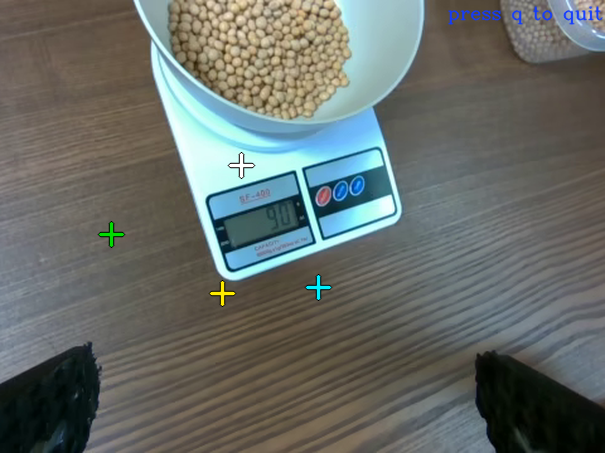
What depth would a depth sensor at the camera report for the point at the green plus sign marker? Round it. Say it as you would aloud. eleven inches
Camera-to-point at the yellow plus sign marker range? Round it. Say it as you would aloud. twelve inches
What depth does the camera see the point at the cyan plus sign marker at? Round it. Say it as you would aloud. twelve inches
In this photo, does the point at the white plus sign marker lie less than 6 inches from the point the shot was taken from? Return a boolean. false
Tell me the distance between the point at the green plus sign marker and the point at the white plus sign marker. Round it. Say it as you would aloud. four inches
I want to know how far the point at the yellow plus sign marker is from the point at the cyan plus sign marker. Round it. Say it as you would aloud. three inches
